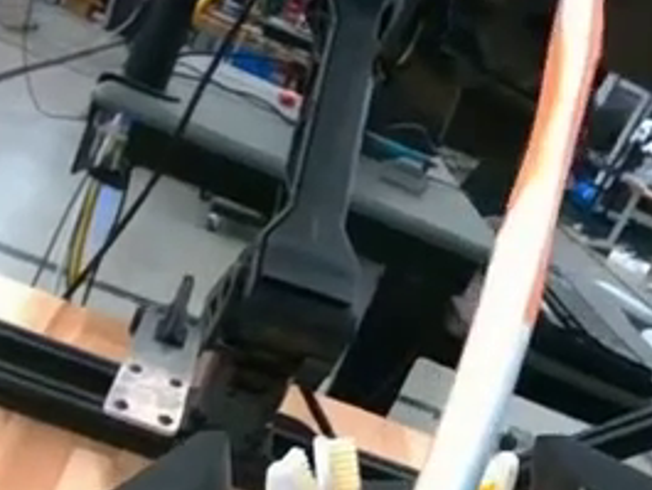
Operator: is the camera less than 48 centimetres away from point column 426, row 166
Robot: No.
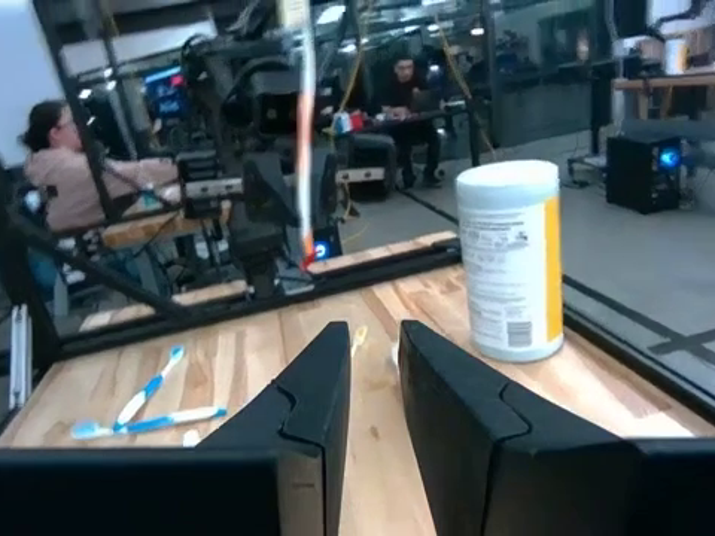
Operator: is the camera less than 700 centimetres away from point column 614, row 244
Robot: Yes.
